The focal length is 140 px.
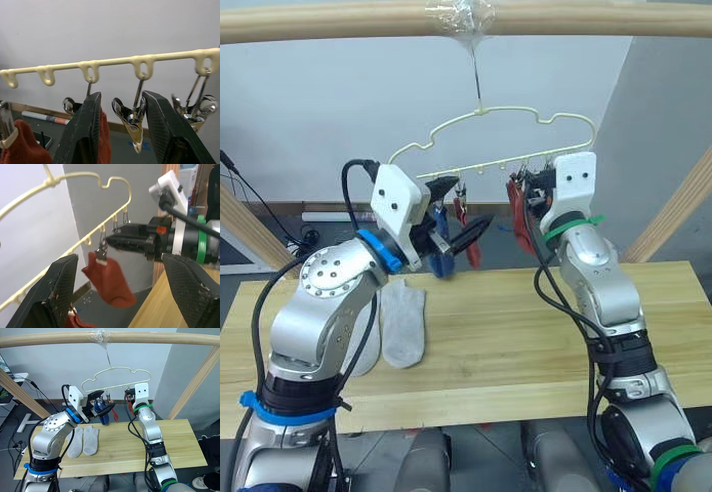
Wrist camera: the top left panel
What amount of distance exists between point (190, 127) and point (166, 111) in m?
0.013

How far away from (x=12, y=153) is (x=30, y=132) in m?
0.030

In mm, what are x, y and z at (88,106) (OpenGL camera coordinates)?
(-12, -15, -76)

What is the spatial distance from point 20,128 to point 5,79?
5.8 cm

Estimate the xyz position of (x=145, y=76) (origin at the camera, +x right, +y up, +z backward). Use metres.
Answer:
(0.031, 0.004, -0.118)

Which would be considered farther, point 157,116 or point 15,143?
point 15,143

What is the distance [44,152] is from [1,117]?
0.252ft

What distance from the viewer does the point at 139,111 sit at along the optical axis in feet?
0.354

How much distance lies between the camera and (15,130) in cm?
14.3

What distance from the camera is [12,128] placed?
0.462ft

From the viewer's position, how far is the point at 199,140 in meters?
0.060

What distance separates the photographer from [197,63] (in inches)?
4.27

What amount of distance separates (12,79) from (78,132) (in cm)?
12.5

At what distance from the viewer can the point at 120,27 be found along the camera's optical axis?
746mm

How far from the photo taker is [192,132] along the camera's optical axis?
6.1 centimetres

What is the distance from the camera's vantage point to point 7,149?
13.7 cm

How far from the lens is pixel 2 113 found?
13.1cm

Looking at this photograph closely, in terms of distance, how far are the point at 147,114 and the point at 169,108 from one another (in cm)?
2.3

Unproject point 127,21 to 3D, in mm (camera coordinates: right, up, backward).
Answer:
(95, 325, -722)
